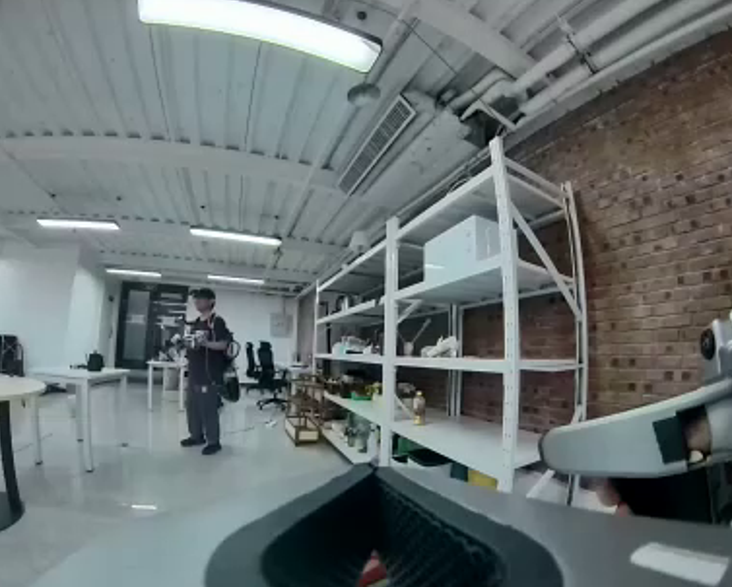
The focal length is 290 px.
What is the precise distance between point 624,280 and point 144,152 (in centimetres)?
366.3

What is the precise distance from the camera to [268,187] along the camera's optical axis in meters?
3.326

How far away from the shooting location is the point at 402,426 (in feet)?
5.332

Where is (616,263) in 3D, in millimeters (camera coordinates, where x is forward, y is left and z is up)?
(1208, -1253, 179)

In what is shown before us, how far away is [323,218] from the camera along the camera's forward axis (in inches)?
163.79

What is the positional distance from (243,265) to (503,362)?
5.760 metres

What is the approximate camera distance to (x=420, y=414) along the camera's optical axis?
5.387 ft

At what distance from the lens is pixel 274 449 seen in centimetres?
270.3

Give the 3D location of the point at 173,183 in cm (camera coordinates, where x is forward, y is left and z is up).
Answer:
(303.9, 225.2, 133.4)

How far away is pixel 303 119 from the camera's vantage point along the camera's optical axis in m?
2.272

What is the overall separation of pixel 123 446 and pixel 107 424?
3.000ft

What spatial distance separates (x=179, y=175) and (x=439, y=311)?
3144 mm

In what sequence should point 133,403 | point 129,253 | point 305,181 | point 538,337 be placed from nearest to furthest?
point 538,337 < point 305,181 < point 133,403 < point 129,253

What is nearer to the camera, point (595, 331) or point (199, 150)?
point (595, 331)

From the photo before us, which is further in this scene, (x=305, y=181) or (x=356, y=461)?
(x=305, y=181)

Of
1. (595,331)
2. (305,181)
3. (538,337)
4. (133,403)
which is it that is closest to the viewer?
(595,331)

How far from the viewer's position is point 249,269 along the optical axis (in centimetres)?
584.9

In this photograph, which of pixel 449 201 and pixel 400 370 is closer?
pixel 449 201

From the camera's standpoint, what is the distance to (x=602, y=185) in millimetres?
1299

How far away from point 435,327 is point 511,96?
5.915ft

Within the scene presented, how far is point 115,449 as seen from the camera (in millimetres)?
2020

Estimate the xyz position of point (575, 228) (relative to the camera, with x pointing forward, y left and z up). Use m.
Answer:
(1.358, -1.110, 0.368)

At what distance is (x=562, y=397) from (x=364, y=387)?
1.805m
